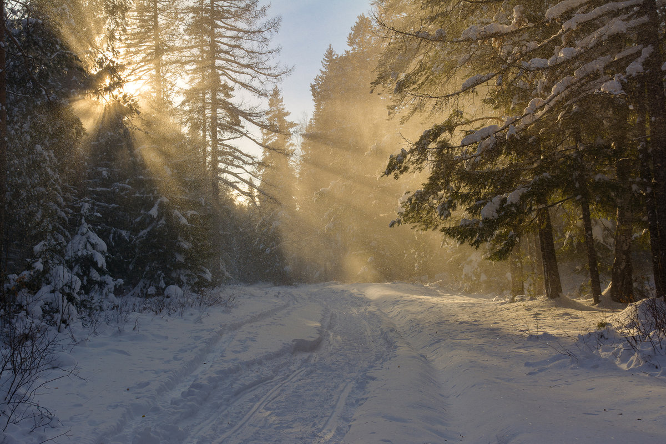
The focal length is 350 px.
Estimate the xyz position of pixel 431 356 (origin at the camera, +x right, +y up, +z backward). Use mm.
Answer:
(2153, -2942, -7750)

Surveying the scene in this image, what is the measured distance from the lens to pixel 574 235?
1201 centimetres

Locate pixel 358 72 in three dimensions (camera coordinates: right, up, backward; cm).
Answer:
(237, 1401, -3322)

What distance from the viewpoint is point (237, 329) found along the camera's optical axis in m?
9.41

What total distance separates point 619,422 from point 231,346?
6.66m

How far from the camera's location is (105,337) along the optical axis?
714cm

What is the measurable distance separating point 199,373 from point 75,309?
4.08m

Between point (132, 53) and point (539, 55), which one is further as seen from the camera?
point (132, 53)

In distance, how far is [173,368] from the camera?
6074 mm

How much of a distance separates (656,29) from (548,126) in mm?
2423

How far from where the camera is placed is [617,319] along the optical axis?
6.68 meters

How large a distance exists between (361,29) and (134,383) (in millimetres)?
37221

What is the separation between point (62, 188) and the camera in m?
11.2

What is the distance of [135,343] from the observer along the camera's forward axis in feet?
23.2

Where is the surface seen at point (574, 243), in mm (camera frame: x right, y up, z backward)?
(8395, -763, -12344)

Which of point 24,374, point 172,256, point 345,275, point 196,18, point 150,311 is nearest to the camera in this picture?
point 24,374

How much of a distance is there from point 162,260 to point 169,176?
3367 mm

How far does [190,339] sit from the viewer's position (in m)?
7.80

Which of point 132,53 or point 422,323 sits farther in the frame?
point 132,53

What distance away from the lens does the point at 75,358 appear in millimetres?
5789

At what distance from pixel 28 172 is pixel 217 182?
414 inches

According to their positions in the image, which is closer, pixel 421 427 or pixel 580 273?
pixel 421 427

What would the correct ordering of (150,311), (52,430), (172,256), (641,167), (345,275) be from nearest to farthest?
(52,430)
(641,167)
(150,311)
(172,256)
(345,275)
